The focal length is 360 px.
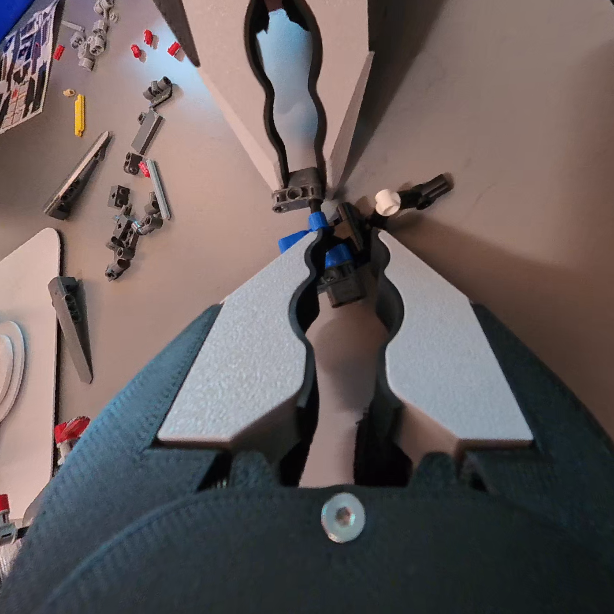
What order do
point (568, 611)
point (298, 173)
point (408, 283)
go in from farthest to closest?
point (298, 173) → point (408, 283) → point (568, 611)

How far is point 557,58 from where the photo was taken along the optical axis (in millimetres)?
115

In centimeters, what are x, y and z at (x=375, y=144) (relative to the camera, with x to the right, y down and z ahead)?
(3.3, -7.8, 15.8)

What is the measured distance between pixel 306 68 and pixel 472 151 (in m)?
0.113

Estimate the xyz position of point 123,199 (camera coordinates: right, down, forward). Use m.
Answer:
(-0.133, -0.082, 0.273)

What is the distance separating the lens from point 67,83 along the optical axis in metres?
0.368

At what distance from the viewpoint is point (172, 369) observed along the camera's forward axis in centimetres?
8.1

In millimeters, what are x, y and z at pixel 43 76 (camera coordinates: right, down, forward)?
(-284, -255, 401)

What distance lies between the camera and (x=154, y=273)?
0.247 m

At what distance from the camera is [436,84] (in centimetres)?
14.2

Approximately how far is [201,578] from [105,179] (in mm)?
321

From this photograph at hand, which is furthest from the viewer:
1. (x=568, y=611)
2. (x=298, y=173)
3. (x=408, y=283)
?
(x=298, y=173)

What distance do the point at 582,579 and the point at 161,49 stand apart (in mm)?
361

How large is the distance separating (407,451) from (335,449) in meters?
0.089

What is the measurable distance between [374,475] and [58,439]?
0.468 feet

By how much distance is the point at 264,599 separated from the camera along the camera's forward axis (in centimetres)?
4.7

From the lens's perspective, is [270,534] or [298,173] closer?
[270,534]

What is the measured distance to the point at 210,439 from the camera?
6.8 cm

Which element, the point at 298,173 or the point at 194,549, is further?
the point at 298,173

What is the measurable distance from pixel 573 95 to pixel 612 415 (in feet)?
0.364

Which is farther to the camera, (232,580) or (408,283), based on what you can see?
(408,283)

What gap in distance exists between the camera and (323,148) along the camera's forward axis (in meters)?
0.144

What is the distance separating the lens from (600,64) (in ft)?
0.351
